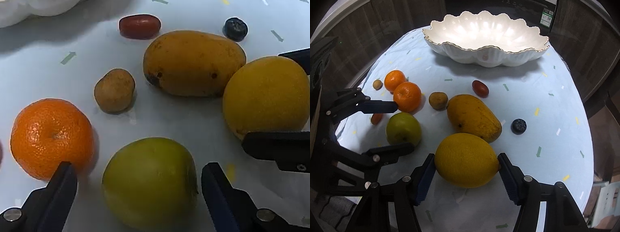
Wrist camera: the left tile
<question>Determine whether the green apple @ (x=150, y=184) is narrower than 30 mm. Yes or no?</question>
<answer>no</answer>
